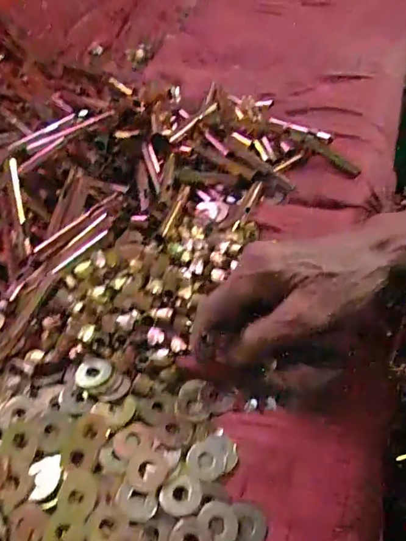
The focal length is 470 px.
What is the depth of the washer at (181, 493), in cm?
28.5
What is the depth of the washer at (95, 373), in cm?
33.1
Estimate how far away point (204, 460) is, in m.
0.301
